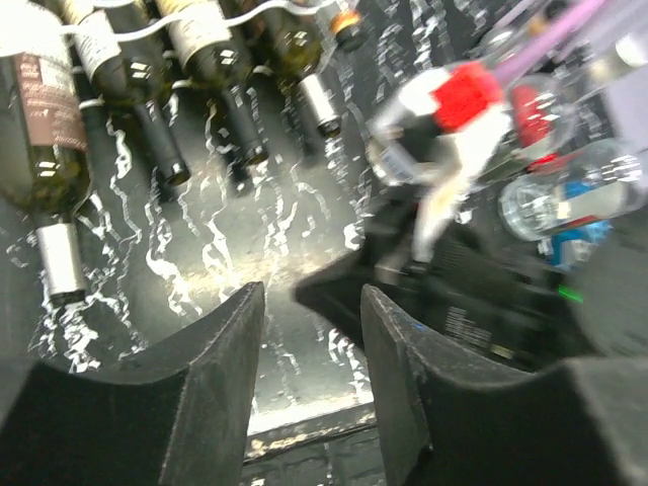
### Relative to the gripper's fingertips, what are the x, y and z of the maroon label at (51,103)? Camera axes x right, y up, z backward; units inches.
(-8.7, 5.4, -7.1)

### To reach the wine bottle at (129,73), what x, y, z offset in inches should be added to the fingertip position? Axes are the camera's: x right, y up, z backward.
(-6.8, 7.0, -8.5)

